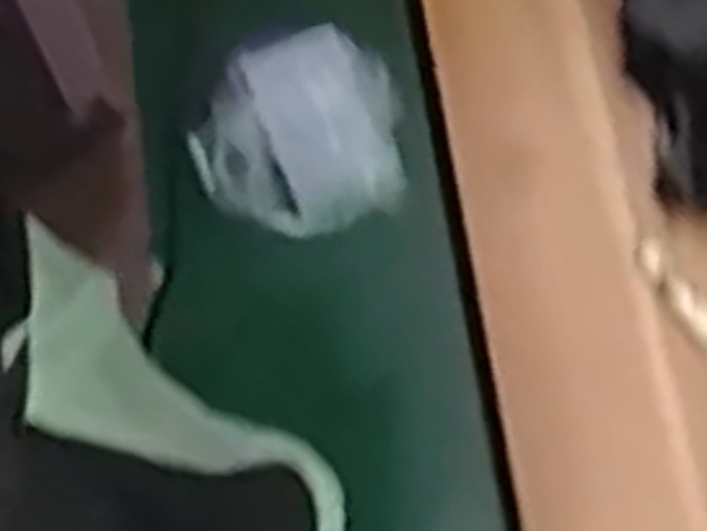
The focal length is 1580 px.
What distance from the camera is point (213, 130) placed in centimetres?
93.2

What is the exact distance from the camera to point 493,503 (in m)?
0.85

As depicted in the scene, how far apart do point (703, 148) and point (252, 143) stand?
25.8 cm

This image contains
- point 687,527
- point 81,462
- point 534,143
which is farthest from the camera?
point 534,143

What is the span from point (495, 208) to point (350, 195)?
8.4 centimetres

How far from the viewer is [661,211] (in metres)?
0.87

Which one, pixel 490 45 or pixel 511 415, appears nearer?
pixel 511 415

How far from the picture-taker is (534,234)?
0.88m

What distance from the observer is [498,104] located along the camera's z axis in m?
0.92

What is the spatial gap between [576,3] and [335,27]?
0.472 ft

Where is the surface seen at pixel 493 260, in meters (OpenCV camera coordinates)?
(0.078, -0.003, 0.880)

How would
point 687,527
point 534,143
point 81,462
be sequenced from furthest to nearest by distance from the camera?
1. point 534,143
2. point 687,527
3. point 81,462

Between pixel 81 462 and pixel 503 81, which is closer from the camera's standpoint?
pixel 81 462

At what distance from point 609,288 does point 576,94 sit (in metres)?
0.12

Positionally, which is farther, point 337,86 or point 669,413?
point 337,86

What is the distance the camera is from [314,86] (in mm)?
924

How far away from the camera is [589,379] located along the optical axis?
84.3 cm

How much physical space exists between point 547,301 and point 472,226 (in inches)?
2.46

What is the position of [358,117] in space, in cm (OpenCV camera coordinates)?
(0.3, -8.6, 92.2)

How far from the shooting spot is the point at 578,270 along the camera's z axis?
34.15 inches

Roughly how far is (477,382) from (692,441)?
0.12m

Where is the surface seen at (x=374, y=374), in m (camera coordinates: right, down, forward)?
(0.012, 0.061, 0.888)

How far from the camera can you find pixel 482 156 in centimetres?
90.4
